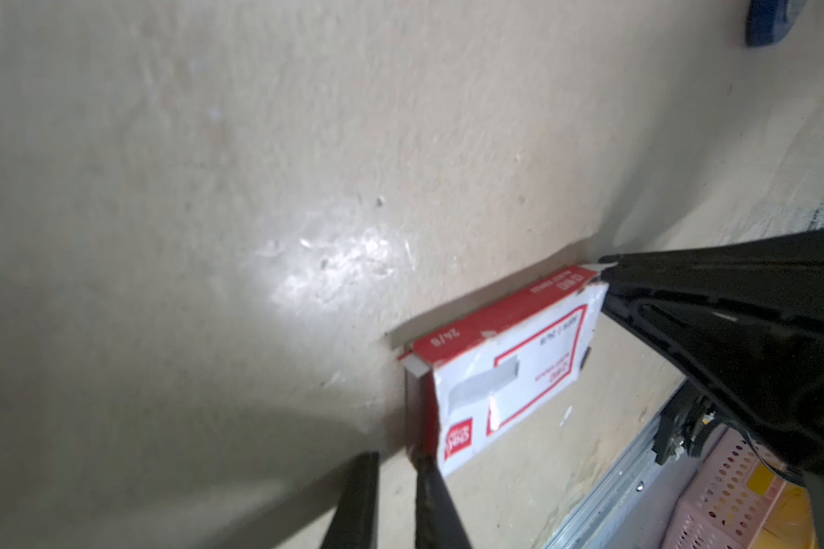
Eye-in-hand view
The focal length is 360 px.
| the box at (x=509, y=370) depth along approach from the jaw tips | 1.7 centimeters |
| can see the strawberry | no |
